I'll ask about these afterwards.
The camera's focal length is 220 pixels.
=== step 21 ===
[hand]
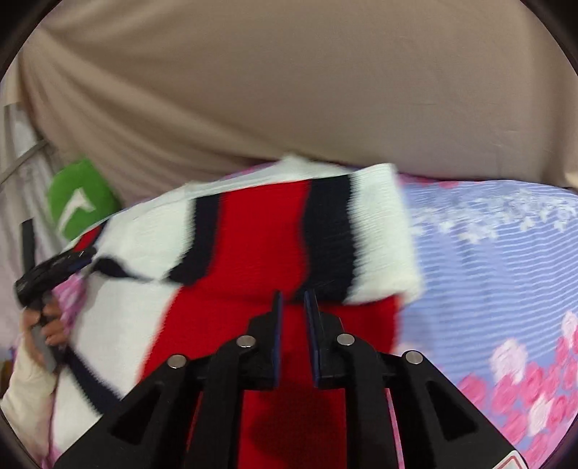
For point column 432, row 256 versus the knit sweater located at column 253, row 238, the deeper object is the knit sweater located at column 253, row 238.
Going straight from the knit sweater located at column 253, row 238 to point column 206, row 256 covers 63 millimeters.
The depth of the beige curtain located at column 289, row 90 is 240 millimeters.
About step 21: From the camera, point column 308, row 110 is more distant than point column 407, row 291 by 90 millimeters.
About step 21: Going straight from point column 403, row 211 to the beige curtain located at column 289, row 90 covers 204 millimeters.
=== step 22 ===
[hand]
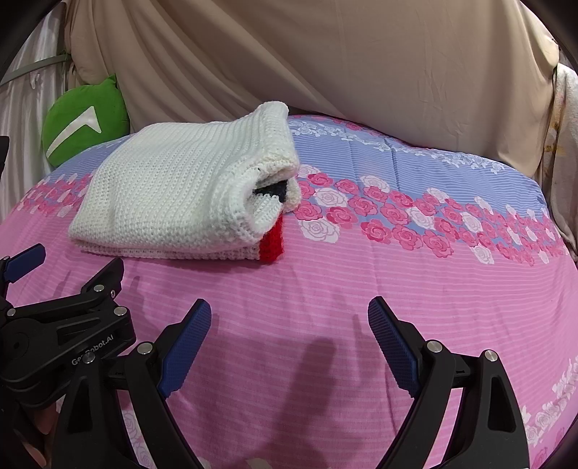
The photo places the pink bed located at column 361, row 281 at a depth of 160 millimeters.
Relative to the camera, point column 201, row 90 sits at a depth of 427 millimeters.
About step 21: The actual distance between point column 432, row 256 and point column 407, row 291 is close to 49 millimeters.
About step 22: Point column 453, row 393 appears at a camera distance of 99 millimeters.
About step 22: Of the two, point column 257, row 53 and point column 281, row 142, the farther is point column 257, row 53.
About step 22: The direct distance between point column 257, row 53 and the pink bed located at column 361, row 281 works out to 458 millimeters.
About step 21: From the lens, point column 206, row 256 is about 259 millimeters away.
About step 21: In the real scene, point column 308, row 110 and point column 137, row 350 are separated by 365 millimeters, point to point.
